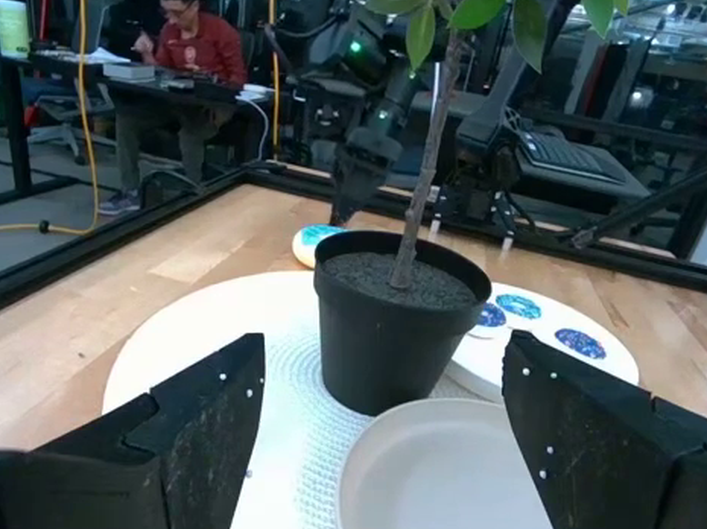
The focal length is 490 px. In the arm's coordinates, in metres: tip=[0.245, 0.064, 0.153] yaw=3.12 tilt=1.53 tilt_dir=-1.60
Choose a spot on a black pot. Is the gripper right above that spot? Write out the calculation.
Black pot: at (400, 310)
Where the gripper would land: below the image
Error right in the image: about 0.036 m
Error up in the image: about 0.162 m
Image right, in the arm's axes = (cos(yaw), sin(yaw)) = (cos(3.12), sin(3.12)) = (-1.000, 0.022)
Image up, in the arm's axes = (-sin(yaw), cos(yaw)) = (-0.022, -1.000)
Move = error right * image right + error up * image up = 0.036 * (-1.000, 0.022) + 0.162 * (-0.022, -1.000) = (-0.040, -0.161) m
Target = tip + move = (0.245, 0.064) + (-0.040, -0.161) = (0.205, -0.097) m
Distance to move = sqrt((-0.040)^2 + (-0.161)^2) = 0.166 m
Lined up (within 0.02 m)? 0.166 >= 0.02, so no
